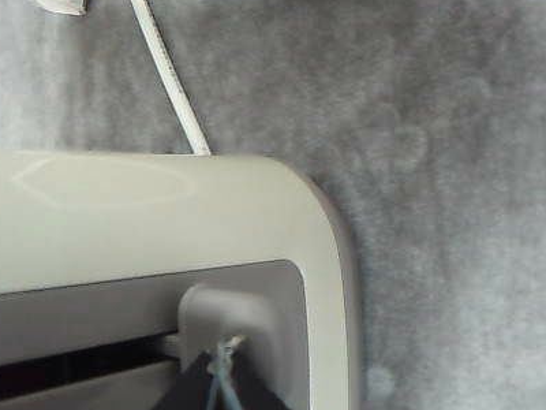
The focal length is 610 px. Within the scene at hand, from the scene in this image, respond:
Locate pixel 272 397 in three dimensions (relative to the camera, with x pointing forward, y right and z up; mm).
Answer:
(105, 0, -33)

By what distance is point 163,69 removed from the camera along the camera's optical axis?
28.7 cm

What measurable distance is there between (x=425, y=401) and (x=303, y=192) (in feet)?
0.262

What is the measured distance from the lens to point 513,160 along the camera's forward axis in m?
0.184

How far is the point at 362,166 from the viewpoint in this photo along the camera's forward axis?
21.8 centimetres

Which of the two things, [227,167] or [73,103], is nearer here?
[227,167]

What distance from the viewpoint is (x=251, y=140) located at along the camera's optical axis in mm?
254

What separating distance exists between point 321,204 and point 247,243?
0.042 meters

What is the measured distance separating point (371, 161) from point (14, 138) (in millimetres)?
280

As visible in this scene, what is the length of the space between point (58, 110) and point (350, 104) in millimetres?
210

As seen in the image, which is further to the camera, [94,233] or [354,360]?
[354,360]

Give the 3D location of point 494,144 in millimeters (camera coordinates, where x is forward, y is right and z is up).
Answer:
(187, 65, 18)

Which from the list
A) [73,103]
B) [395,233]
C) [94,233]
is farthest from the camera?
[73,103]

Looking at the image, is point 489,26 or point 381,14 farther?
point 381,14

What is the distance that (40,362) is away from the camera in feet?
0.414

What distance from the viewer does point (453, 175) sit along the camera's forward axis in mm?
196

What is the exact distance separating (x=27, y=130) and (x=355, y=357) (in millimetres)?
280

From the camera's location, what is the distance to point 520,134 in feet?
0.598

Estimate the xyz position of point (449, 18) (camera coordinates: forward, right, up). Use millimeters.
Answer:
(196, 53, 56)

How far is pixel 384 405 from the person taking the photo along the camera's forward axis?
0.214 m

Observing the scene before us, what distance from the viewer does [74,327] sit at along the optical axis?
12.7 cm

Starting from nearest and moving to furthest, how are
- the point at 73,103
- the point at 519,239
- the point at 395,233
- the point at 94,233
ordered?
1. the point at 94,233
2. the point at 519,239
3. the point at 395,233
4. the point at 73,103

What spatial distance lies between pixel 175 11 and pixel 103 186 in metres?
0.161
